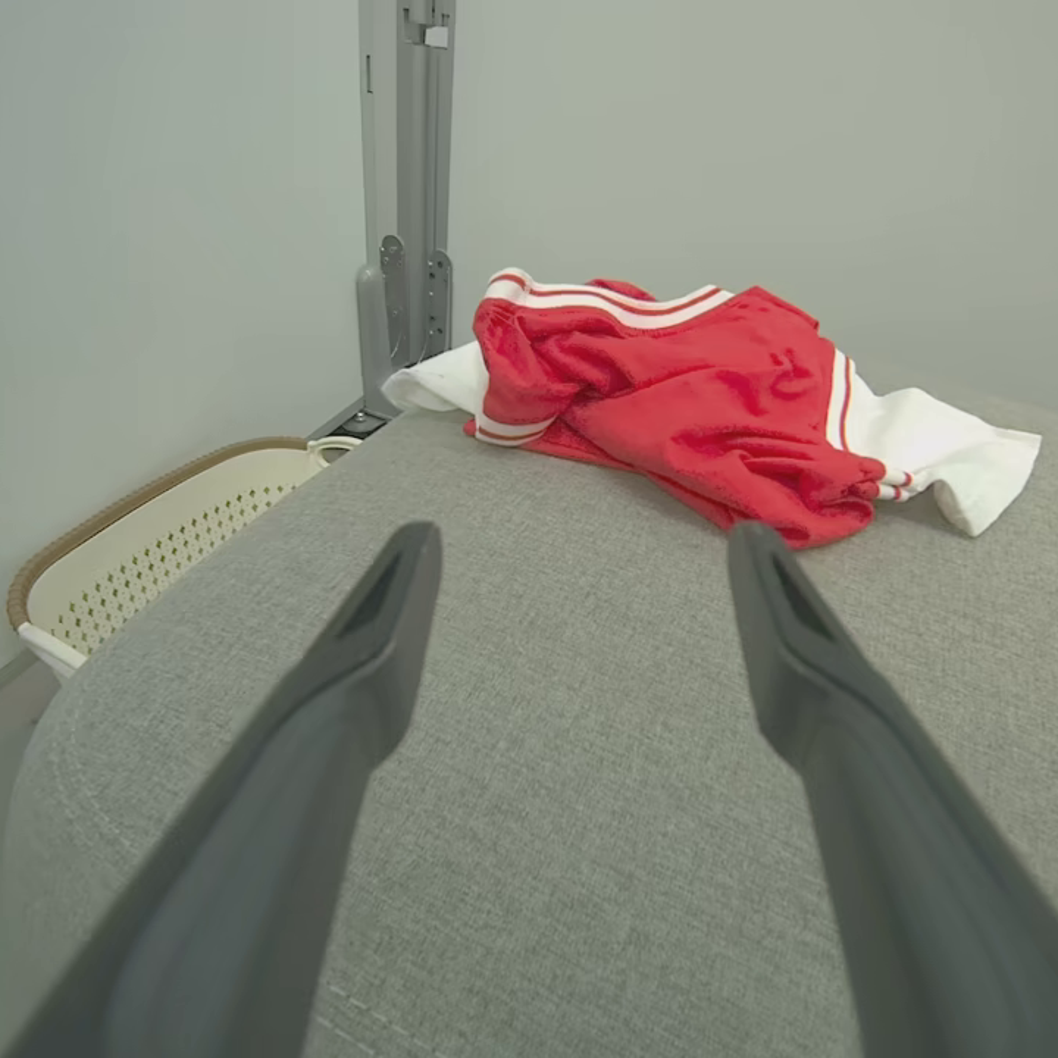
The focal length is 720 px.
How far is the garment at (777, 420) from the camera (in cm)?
33.3
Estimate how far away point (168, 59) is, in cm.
51.8
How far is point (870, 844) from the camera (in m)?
0.064
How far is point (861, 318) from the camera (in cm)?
78.0
